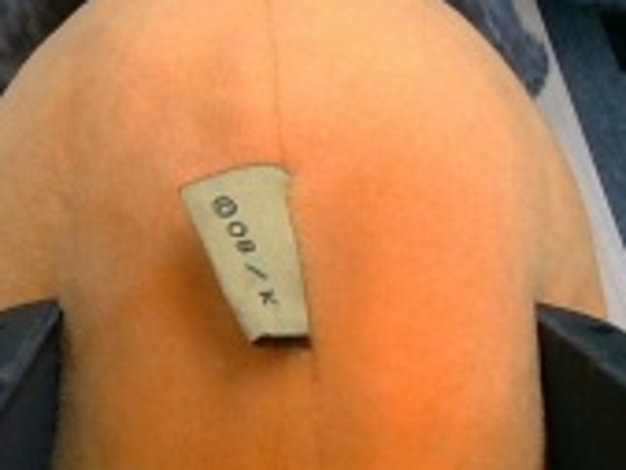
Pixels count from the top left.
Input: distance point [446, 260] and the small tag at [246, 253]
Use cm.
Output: approximately 2.1 centimetres
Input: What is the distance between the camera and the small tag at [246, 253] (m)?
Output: approximately 0.082 metres
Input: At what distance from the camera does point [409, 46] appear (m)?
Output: approximately 0.097 metres
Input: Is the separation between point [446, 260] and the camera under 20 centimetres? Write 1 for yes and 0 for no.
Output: 1
